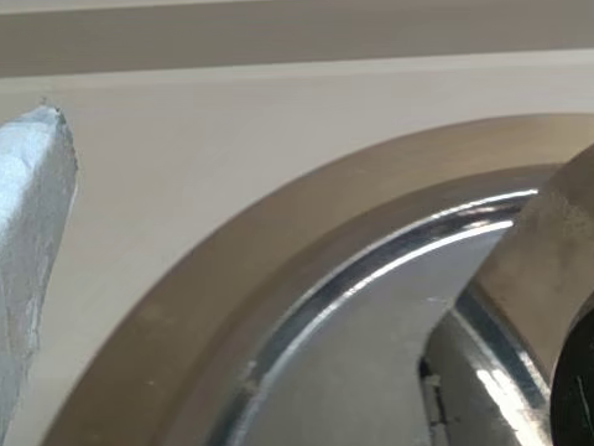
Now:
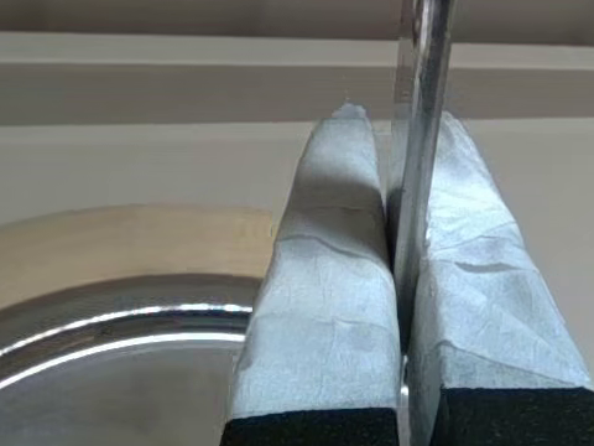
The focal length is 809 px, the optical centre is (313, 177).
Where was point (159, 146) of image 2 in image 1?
out of view
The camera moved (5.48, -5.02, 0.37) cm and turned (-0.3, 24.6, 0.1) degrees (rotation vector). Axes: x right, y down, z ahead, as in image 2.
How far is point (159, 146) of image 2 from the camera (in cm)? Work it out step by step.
In image 1: out of view, so can't triangulate
Depth by eye: about 29.9 cm
